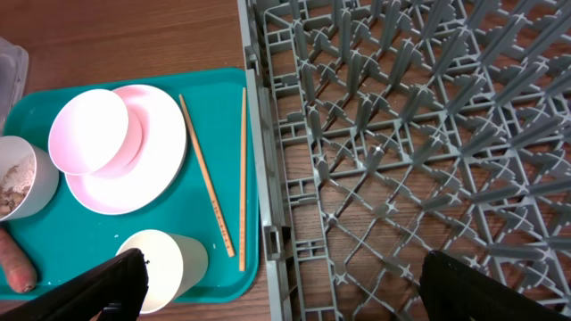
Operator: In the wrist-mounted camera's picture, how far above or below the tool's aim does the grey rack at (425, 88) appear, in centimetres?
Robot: up: 2.0 centimeters
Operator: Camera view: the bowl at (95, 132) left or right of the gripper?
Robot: left
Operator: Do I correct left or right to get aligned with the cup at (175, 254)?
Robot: left
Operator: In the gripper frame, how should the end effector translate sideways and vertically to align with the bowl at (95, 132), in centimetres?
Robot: left: 27.8 centimeters, down: 6.9 centimeters
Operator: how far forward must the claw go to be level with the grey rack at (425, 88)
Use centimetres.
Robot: 19.8 centimeters
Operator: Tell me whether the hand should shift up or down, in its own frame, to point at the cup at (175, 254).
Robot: down
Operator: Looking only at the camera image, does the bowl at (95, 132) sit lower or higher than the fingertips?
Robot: higher
